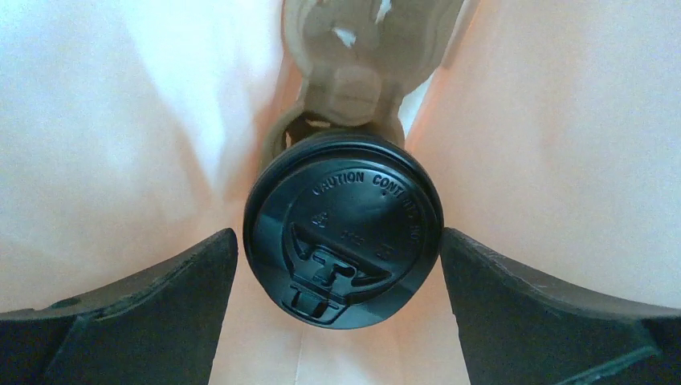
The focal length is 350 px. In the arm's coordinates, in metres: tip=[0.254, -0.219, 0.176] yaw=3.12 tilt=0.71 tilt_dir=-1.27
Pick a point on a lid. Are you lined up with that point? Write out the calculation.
Lid: at (344, 216)
Where the gripper would land, going straight down: (338, 234)
Error right in the picture ≈ 0.005 m
Error up in the picture ≈ 0.011 m
Picture right, in the arm's axes = (cos(yaw), sin(yaw)) = (cos(3.12), sin(3.12)) = (-1.000, 0.022)
Picture up, in the arm's axes = (-sin(yaw), cos(yaw)) = (-0.022, -1.000)
Move = error right × picture right + error up × picture up = 0.005 × (-1.000, 0.022) + 0.011 × (-0.022, -1.000) = (-0.005, -0.011) m
Goal = tip + move = (0.254, -0.219) + (-0.005, -0.011) = (0.249, -0.230) m
Distance to move = √((-0.005)² + (-0.011)²) = 0.012 m
Lined up (within 0.02 m)? 0.012 < 0.02, so yes
